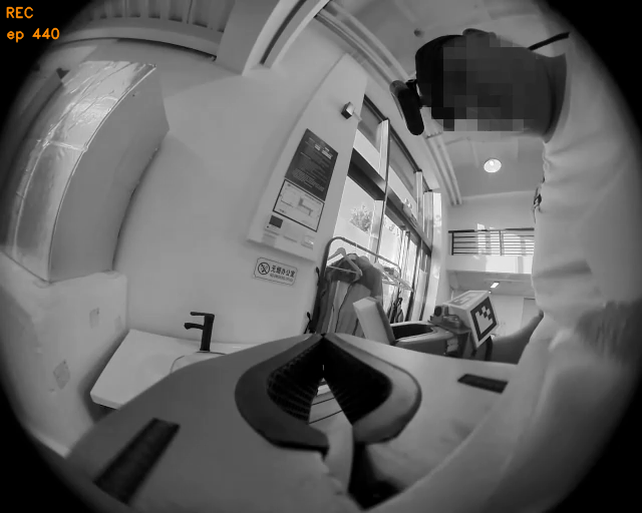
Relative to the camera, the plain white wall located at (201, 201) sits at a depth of 58.5 centimeters.
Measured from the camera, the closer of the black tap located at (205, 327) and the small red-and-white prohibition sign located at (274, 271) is the black tap.
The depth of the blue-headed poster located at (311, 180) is 90.0 centimeters.
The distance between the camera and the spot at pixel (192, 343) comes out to 52.0 centimeters.
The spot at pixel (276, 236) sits 77.8 centimeters from the camera.
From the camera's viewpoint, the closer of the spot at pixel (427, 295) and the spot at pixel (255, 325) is the spot at pixel (255, 325).
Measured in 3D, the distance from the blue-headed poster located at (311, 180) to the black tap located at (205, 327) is 97.8 centimeters.
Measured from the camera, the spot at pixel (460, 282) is 351.3 centimeters away.
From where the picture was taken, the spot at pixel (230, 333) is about 66.9 centimeters away.
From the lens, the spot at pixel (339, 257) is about 110.9 centimeters away.
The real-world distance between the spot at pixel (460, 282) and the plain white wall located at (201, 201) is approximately 561.9 centimeters.
